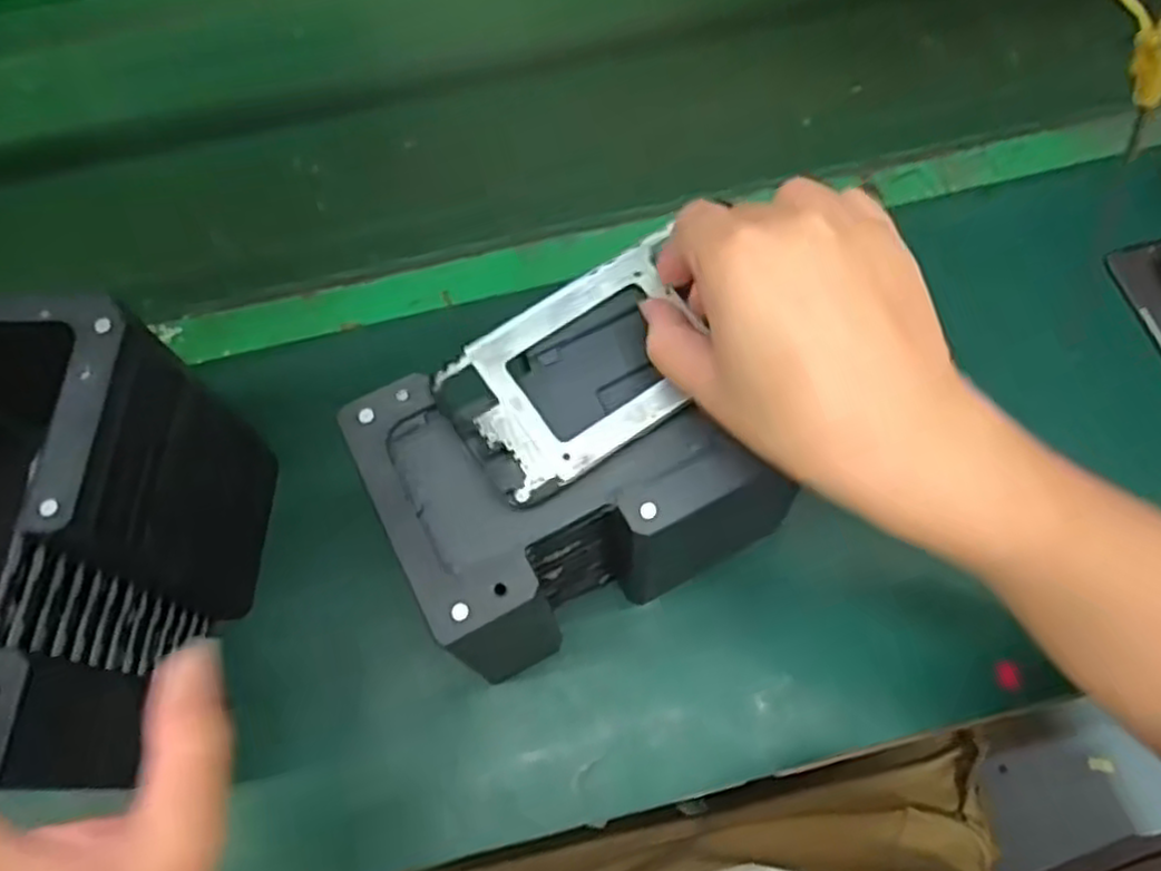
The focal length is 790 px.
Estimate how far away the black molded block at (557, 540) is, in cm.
38.2
